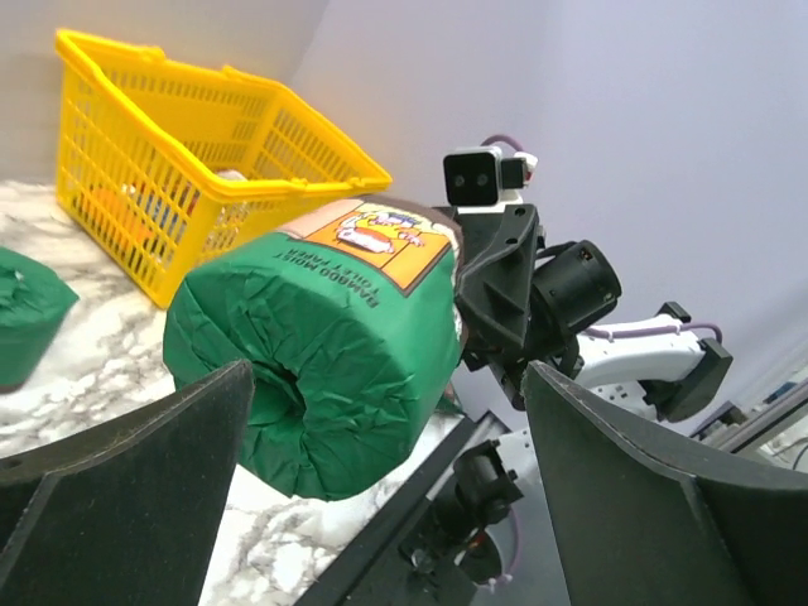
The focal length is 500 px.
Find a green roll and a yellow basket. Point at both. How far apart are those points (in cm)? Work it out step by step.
Green roll: pixel (335, 302), depth ≈ 16.7 cm
Yellow basket: pixel (153, 125), depth ≈ 56.7 cm
Difference across the image ≈ 34.2 cm
Depth difference = 56.7 - 16.7 = 40.0 cm
Distance = √(difference across the image² + depth difference²) = √(34.2² + 40.0²) = 52.6 cm
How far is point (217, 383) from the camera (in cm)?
12.3
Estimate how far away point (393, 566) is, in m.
0.603
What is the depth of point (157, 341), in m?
0.650
